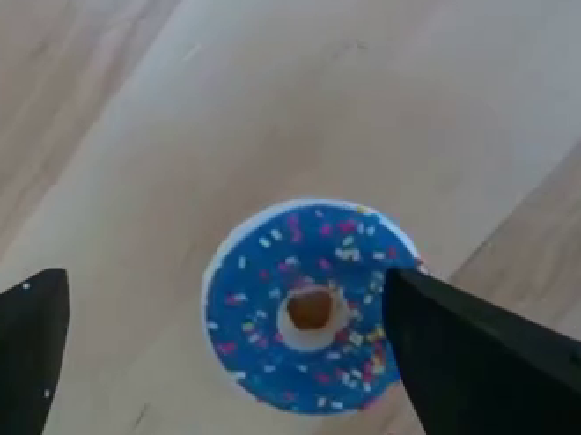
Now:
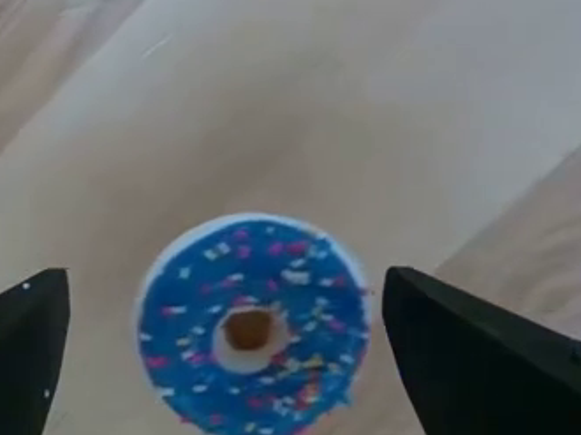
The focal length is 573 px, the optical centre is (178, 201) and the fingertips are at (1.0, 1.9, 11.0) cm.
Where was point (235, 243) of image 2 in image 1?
[286, 230]
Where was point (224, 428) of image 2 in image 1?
[297, 405]
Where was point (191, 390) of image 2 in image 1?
[261, 370]
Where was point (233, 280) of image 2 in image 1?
[288, 264]
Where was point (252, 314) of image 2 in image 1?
[314, 294]
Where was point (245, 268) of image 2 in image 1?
[298, 252]
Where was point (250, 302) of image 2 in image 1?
[309, 282]
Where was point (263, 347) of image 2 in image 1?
[325, 325]
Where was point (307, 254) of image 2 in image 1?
[356, 232]
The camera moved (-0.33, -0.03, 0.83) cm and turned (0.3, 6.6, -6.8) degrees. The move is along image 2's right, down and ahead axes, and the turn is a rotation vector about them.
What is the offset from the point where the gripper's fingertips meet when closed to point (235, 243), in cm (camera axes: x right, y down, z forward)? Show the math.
Match in image 1: (286, 230)
Lens distortion: small
With the camera's turn undone = (286, 230) rotated by (-0.3, -6.6, 6.8) degrees = (215, 241)
Disparity in x = 215 - 235 = -20 px
Pixels from centre = 215 - 178 = 37 px
Depth = (focal length * move right - pixels from centre * move ahead) / disparity = (573 * (-0.33) - 37 * 0.83) / (-20) = (-189.09 - 30.71) / (-20) = -219.8 / (-20) = 11.0 cm
Right of the camera = (x - centre x) * depth / focal length = (235 - 178) * 11.0 / 573 = 1.1 cm
Down from the camera = (y - centre y) * depth / focal length = (243 - 201) * 11.0 / 573 = 0.8 cm
Offset = (right, down, depth) - fingertips = (1.1, 0.8, 11.0) - (1.0, 1.9, 11.0) = (0.1, -1.1, 0.0) cm
Is that point where the fingertips would close? maybe
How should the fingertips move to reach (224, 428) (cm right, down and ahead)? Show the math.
Match in image 1: (297, 405)
Lens distortion: small
With the camera's turn undone = (297, 405) rotated by (-0.3, -6.6, 6.8) degrees = (205, 414)
Disparity in x = 205 - 224 = -19 px
Pixels from centre = 205 - 178 = 27 px
Depth = (focal length * move right - pixels from centre * move ahead) / disparity = (573 * (-0.33) - 27 * 0.83) / (-19) = (-189.09 - 22.41) / (-19) = -211.5 / (-19) = 11.1 cm
Right of the camera = (x - centre x) * depth / focal length = (224 - 178) * 11.1 / 573 = 0.9 cm
Down from the camera = (y - centre y) * depth / focal length = (428 - 201) * 11.1 / 573 = 4.4 cm
Offset = (right, down, depth) - fingertips = (0.9, 4.4, 11.1) - (1.0, 1.9, 11.0) = (-0.1, 2.5, 0.1) cm
Is that point where the fingertips would close? no
